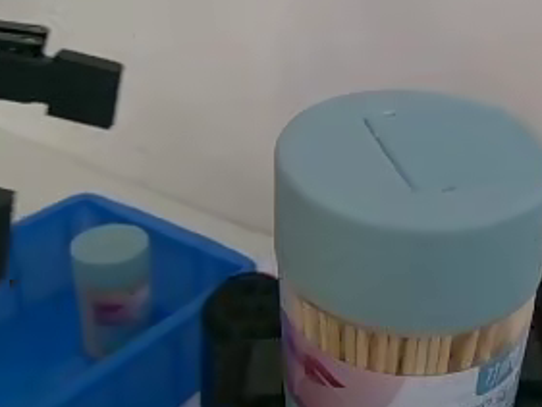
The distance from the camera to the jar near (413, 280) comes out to 10.7 cm.
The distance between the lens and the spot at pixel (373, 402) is 12.2 cm.
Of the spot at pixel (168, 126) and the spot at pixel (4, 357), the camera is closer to the spot at pixel (4, 357).
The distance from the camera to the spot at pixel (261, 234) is 68.5 cm.
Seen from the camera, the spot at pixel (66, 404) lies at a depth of 41.7 cm.
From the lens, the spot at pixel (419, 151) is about 12.0 cm away.
